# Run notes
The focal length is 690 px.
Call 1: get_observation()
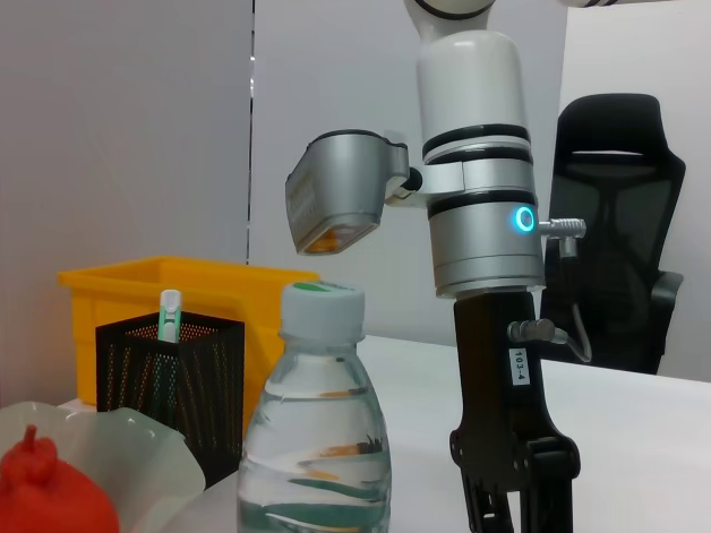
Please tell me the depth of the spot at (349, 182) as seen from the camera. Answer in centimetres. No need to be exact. 32 cm
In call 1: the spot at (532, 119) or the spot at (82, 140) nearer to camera The spot at (82, 140)
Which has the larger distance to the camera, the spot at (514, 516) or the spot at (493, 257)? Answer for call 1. The spot at (514, 516)
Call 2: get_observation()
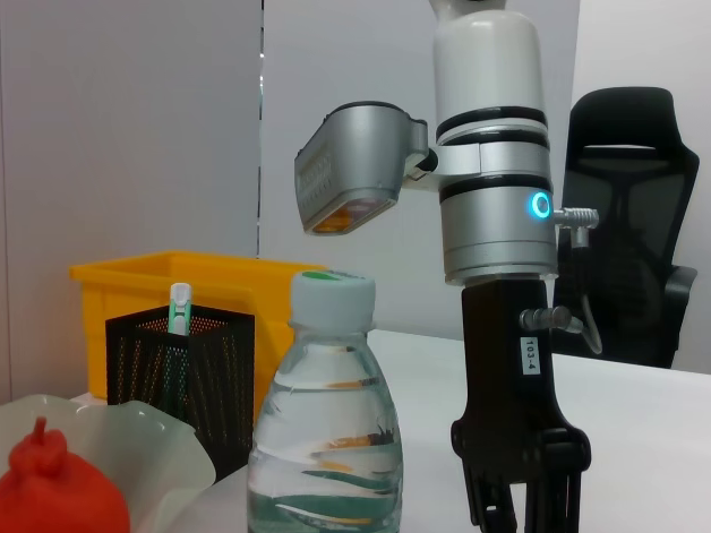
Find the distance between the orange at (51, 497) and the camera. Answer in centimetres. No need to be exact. 33 cm
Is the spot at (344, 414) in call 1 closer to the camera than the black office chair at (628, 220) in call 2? Yes
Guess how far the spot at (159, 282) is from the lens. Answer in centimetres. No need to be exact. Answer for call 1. 70 cm
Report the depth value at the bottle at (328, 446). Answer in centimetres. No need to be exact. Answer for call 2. 24 cm
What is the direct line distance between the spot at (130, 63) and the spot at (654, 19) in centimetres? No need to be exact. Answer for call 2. 199 cm
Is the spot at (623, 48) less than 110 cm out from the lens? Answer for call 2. No
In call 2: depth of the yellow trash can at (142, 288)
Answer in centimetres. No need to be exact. 57 cm
